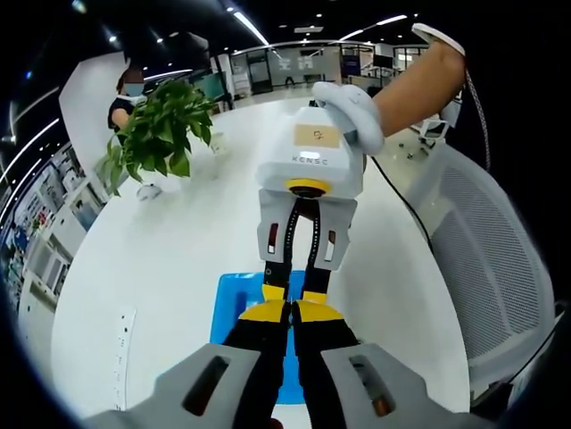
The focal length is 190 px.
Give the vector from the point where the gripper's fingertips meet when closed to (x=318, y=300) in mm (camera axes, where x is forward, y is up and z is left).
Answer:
(37, -16, -22)

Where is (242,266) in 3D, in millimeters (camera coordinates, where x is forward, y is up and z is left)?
(310, -88, 81)

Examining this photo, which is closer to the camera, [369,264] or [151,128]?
[369,264]

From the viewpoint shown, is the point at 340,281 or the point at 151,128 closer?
the point at 340,281

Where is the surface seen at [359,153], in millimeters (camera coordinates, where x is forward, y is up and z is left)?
(121, 43, -49)

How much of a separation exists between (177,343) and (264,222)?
25.6cm

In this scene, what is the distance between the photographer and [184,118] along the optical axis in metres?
0.386

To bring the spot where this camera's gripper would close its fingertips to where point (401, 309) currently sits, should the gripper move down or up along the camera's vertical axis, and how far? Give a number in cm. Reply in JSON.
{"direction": "down", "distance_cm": 7.8}

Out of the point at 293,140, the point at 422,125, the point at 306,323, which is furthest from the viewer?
the point at 422,125

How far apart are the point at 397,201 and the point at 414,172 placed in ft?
5.508

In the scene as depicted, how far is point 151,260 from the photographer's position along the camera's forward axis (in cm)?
33.8

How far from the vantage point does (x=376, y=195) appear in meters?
0.394

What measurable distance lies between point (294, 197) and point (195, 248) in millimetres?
284

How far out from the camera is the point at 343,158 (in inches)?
3.83

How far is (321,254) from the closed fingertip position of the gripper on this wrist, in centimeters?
5.5

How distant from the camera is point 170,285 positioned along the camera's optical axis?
0.950ft

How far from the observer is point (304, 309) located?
0.320 ft

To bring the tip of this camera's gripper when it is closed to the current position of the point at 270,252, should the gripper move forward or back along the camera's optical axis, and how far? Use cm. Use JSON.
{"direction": "forward", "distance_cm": 4.8}

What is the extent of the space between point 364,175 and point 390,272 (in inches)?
10.80

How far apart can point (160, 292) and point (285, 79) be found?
19.681ft

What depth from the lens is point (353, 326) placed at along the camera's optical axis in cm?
21.4

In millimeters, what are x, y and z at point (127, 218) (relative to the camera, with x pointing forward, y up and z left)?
(476, -11, 565)

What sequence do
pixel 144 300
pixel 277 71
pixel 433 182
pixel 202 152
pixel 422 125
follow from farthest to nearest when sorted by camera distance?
pixel 277 71
pixel 422 125
pixel 202 152
pixel 433 182
pixel 144 300

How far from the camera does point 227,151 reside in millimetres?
682

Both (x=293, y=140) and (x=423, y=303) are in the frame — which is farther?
(x=423, y=303)

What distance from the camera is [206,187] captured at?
0.512 meters

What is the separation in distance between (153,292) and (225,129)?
93.6 centimetres
